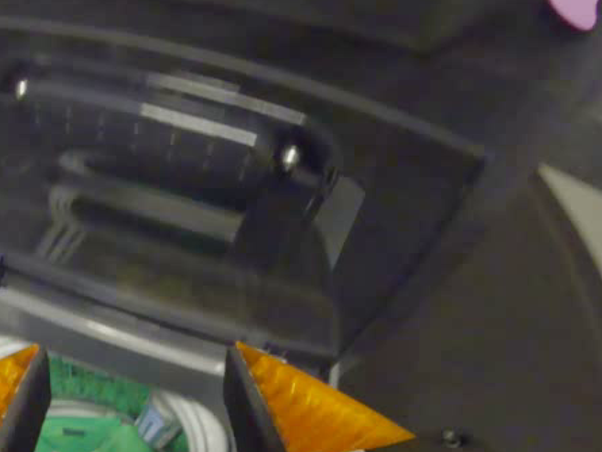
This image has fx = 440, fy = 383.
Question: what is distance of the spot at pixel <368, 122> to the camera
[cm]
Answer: 21.4 cm.

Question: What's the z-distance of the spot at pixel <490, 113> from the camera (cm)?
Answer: 61.7 cm.

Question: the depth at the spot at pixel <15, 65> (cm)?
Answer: 18.1 cm.

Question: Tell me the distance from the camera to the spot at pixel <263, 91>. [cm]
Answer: 20.2 cm.

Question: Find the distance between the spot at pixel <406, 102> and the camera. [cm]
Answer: 59.0 cm.

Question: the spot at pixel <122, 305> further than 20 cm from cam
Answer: Yes.

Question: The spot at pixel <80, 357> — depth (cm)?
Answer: 34.1 cm.

